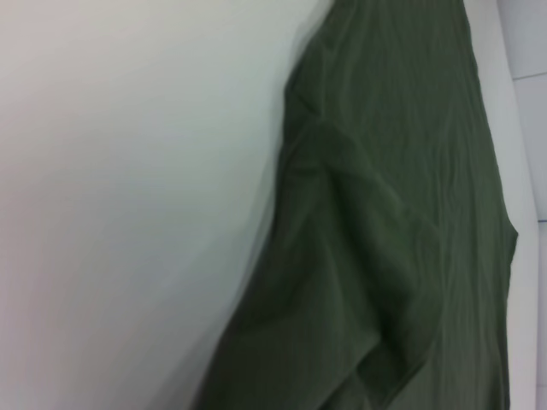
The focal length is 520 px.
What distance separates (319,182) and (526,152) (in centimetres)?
94.2

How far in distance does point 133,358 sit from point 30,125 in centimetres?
6.5

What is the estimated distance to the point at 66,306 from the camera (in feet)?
0.404

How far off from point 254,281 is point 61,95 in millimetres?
95

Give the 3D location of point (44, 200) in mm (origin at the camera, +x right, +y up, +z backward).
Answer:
(-51, 2, -121)

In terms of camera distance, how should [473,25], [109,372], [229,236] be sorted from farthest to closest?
1. [473,25]
2. [229,236]
3. [109,372]

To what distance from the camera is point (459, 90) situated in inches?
20.74

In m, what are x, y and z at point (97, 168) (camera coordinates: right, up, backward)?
(-0.043, 0.010, -0.134)

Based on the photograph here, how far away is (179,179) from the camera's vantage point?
0.160 metres

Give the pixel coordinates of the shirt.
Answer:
(385, 257)

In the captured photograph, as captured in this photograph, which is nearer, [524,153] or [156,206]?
[156,206]

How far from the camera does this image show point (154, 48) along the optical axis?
0.155m

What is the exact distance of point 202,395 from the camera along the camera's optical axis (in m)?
0.162

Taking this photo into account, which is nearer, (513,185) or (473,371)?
(473,371)

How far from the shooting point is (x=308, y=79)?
9.22 inches

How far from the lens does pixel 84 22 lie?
0.441 ft

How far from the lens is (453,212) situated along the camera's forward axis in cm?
46.0

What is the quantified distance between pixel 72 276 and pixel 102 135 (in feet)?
0.122
